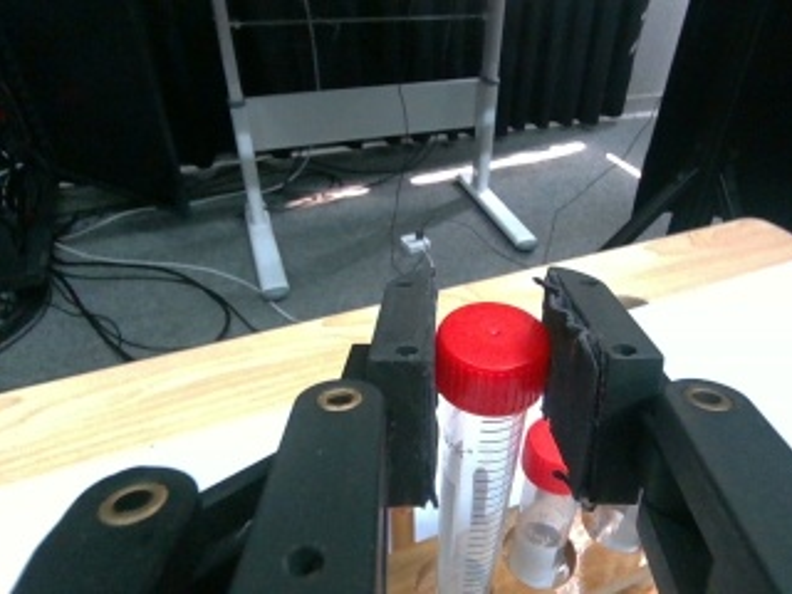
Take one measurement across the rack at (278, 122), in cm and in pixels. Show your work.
Physical size ~ 77.8 cm
Edges: (238, 151), (497, 111)
Size in the image = sqrt((497 - 238)**2 + (151 - 111)**2) = 262 px
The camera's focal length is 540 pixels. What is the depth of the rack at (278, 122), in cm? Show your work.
Distance from the camera = focal length * physical size / size in the image = 540 * 77.8 / 262 = 160.4 cm
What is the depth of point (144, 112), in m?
1.319
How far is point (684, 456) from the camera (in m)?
0.063
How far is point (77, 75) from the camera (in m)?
1.363
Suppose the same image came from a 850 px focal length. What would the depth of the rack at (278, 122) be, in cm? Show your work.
Distance from the camera = focal length * physical size / size in the image = 850 * 77.8 / 262 = 252.4 cm
